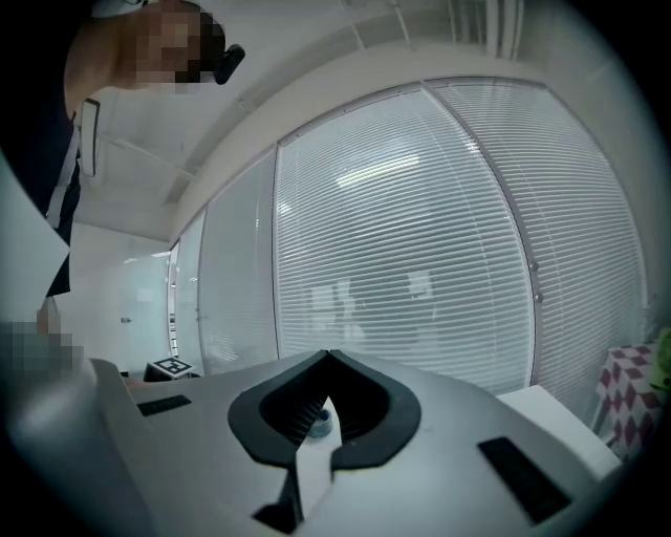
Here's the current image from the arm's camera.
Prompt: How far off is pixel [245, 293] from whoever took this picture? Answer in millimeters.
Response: 865 mm.

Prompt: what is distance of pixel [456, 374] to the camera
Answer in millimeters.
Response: 394 mm.

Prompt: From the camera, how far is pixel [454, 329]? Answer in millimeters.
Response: 424 mm.

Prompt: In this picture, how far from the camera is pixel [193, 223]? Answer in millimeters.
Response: 1479 mm.

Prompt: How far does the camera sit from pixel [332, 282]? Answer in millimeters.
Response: 633 mm.

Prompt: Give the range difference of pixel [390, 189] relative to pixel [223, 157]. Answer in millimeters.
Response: -778 mm.

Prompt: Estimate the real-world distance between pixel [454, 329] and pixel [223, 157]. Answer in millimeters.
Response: 2397 mm.

